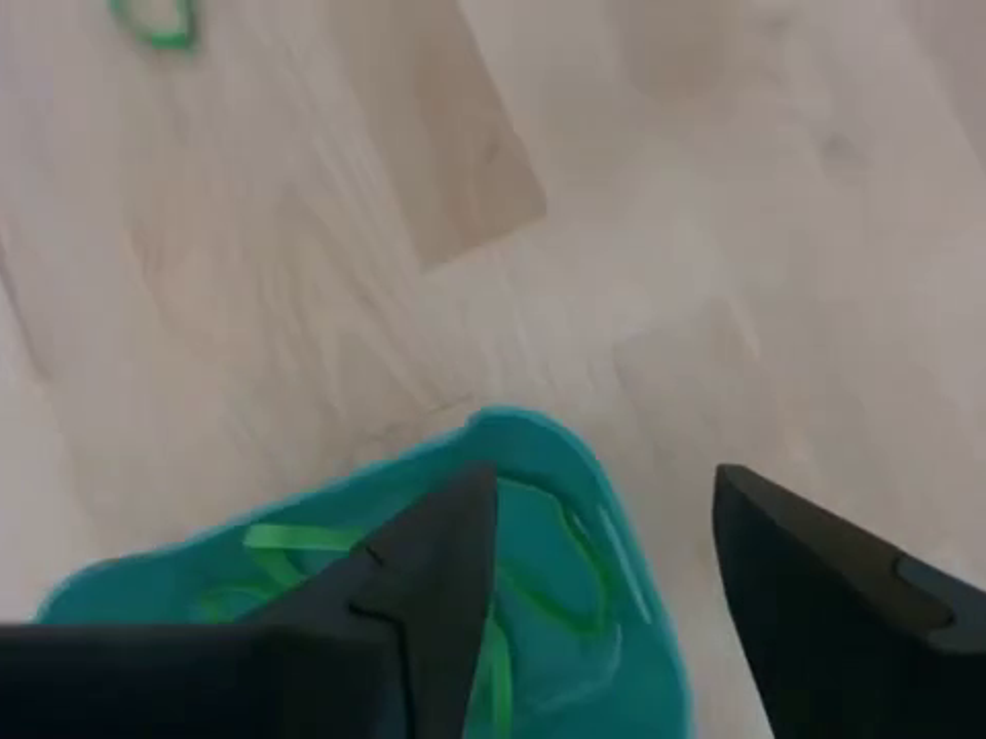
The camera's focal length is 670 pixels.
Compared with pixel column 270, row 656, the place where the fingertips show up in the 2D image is higher.
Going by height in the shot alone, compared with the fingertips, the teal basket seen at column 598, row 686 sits lower.
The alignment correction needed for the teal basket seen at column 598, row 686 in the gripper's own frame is 4 mm right and 108 mm down.
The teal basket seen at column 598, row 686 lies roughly 126 mm from the fingertips.
